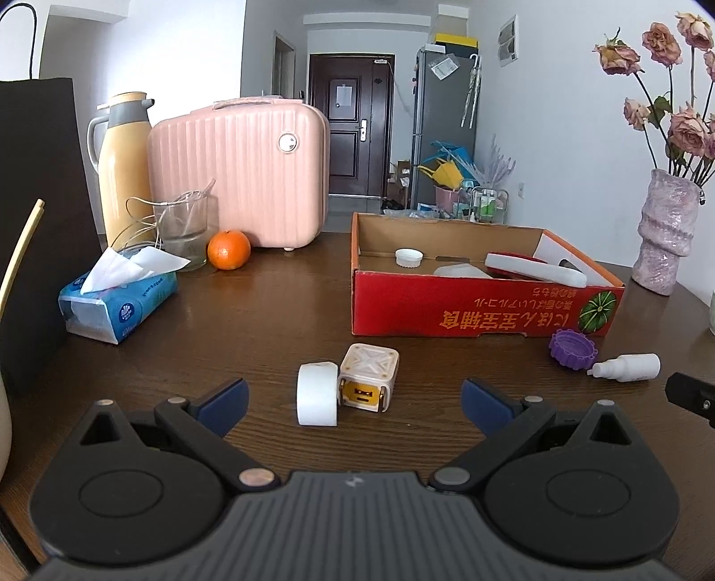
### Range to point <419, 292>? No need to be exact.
Close to 1 foot.

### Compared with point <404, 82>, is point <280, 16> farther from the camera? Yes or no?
no

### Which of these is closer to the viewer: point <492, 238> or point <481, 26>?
Point <492, 238>, it seems.

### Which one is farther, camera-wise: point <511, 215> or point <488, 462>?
Point <511, 215>, it's more distant.

